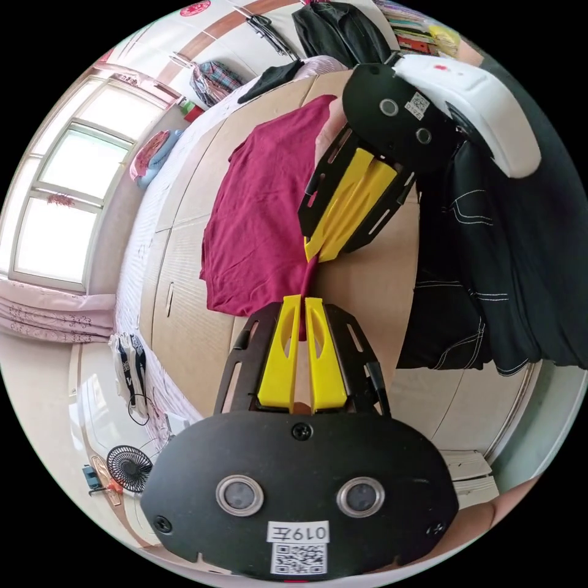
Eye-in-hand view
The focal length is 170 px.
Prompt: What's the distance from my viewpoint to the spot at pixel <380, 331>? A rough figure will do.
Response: about 25 cm

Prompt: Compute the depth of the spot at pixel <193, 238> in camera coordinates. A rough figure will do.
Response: about 58 cm

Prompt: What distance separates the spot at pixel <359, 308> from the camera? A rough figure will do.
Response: about 27 cm

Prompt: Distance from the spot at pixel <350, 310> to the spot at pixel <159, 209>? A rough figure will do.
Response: about 168 cm

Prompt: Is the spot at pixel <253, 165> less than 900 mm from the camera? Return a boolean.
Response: true

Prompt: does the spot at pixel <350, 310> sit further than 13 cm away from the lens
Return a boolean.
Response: true

